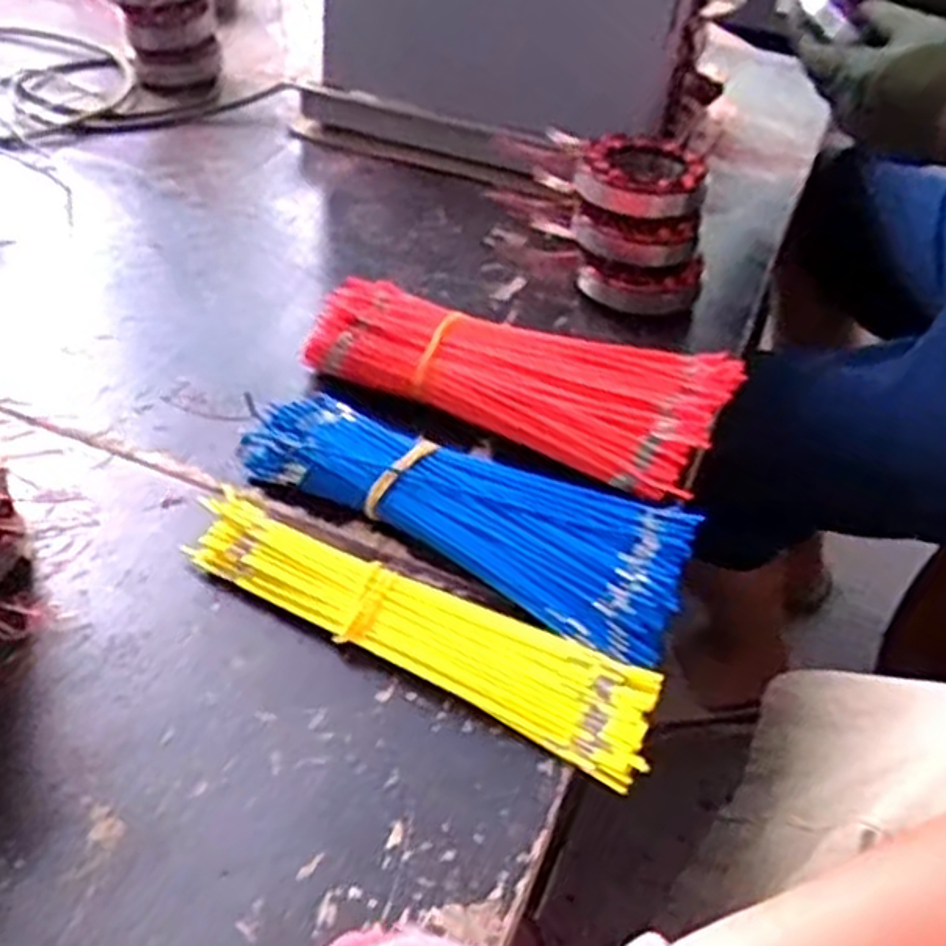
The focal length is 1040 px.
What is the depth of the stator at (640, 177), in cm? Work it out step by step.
Edge pixels: (574, 170), (705, 189)
True span ≈ 9.1 cm
Apparent span = √((705 - 574)² + (189 - 170)²) = 132 px
Distance = focal length × true span / apparent span = 1040 × 9.1 / 132 = 71.7 cm
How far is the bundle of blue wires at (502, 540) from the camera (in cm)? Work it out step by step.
Edge pixels: (238, 448), (679, 590)
True span ≈ 24.9 cm
Apparent span = √((679 - 238)² + (590 - 448)²) = 463 px
Distance = focal length × true span / apparent span = 1040 × 24.9 / 463 = 55.9 cm
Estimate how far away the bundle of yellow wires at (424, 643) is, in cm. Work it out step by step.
Edge pixels: (206, 502), (645, 738)
True span ≈ 24.2 cm
Apparent span = √((645 - 206)² + (738 - 502)²) = 498 px
Distance = focal length × true span / apparent span = 1040 × 24.2 / 498 = 50.5 cm
